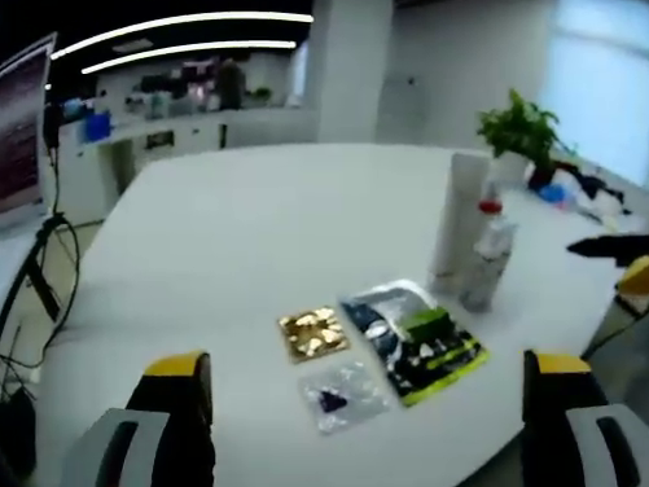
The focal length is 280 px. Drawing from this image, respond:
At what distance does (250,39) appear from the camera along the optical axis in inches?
159.44

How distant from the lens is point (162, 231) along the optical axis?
452mm

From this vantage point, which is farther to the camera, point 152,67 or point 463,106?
point 152,67

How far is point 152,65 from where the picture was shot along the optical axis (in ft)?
11.791

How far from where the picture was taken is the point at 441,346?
0.262 meters

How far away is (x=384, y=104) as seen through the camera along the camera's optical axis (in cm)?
329.8

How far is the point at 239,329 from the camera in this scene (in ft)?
0.925

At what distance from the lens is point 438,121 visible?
102.57 inches

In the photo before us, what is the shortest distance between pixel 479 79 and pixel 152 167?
9.004ft

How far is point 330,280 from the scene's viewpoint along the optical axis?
36.3cm

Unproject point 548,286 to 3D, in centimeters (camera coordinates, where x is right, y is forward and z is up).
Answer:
(37.1, 34.3, -7.7)

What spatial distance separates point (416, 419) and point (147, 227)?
1.775 ft

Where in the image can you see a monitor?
(1,132)

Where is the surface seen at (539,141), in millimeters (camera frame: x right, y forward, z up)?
(800, 748, 387)

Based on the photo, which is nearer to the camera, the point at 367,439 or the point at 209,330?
the point at 367,439

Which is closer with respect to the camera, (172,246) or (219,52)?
(172,246)

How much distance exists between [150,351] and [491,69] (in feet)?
9.667

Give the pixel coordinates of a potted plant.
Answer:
(520,126)

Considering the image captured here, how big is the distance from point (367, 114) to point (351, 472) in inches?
123.76

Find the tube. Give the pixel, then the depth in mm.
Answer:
(459, 223), 286 mm
